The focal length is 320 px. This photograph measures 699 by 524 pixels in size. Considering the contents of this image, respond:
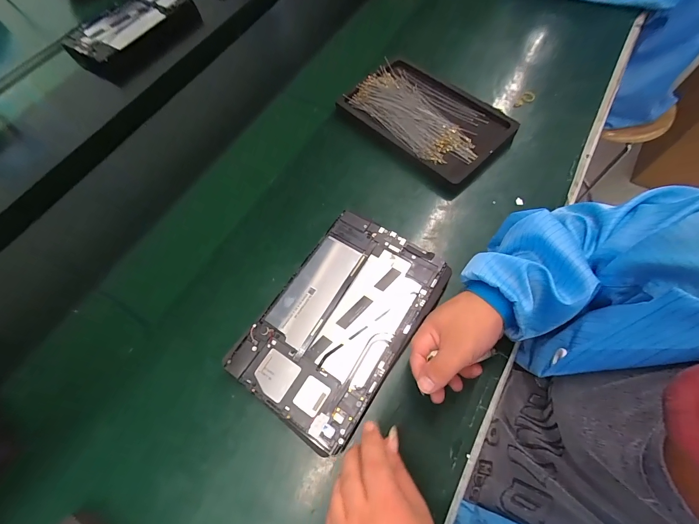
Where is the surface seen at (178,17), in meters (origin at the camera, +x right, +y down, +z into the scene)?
(-0.380, -0.542, 0.707)

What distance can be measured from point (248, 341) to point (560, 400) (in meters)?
0.300

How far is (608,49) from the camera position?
1.757ft

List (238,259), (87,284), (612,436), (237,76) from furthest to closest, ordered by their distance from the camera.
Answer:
(87,284)
(237,76)
(238,259)
(612,436)

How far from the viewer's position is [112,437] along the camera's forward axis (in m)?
0.349

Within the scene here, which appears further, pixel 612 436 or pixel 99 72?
pixel 99 72

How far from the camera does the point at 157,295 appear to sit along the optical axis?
0.432 m

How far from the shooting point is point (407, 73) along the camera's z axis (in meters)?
0.539

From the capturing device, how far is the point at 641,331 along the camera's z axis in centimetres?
19.9

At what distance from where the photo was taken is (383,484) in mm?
229

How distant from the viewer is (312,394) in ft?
1.081

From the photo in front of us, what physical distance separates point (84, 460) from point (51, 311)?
569 mm

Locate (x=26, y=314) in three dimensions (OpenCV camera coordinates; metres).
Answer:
(-0.720, 0.117, 0.712)

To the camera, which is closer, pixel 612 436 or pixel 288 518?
pixel 612 436

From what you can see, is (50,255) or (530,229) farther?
(50,255)

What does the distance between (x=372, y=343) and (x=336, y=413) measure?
0.079 meters

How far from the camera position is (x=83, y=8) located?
0.798 meters

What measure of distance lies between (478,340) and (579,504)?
4.69 inches

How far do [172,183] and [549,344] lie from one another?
75.2 cm

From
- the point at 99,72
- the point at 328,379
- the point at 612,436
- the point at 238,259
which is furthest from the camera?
the point at 99,72

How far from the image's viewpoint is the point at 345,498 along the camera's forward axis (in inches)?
9.41

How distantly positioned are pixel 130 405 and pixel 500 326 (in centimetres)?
40.6

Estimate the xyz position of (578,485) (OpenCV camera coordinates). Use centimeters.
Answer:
(15.2, 14.9, 21.2)
